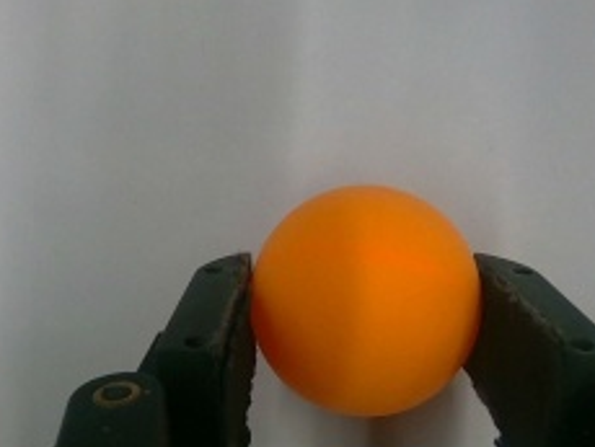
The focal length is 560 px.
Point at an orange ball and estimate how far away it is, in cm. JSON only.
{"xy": [363, 275], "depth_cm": 7.5}
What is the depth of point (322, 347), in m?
0.077
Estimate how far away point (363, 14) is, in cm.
13.0
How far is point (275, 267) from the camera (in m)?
0.083
